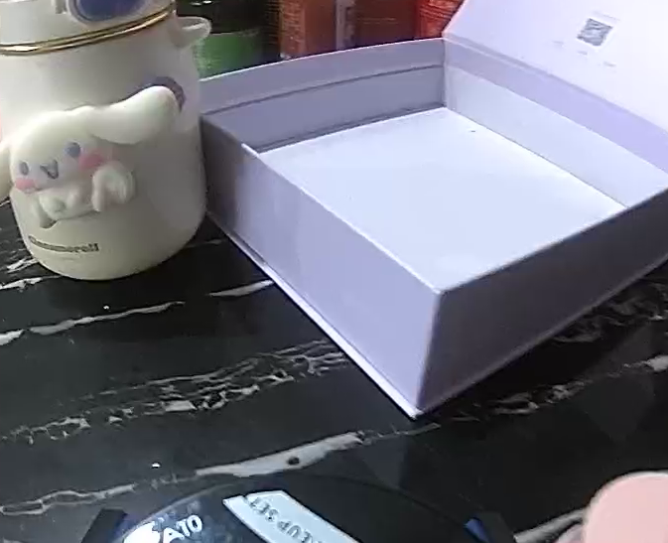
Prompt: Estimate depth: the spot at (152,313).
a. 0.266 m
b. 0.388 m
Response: a

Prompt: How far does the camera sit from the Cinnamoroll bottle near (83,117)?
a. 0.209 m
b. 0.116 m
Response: a

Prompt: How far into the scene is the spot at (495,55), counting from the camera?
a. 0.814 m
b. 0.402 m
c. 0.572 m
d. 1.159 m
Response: b

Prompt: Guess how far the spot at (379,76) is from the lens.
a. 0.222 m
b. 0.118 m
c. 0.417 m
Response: c

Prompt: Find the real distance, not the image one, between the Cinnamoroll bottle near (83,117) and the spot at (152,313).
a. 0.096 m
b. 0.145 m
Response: a

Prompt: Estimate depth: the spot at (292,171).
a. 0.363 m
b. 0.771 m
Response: a

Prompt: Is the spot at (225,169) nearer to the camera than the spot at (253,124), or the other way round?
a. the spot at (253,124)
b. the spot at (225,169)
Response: b

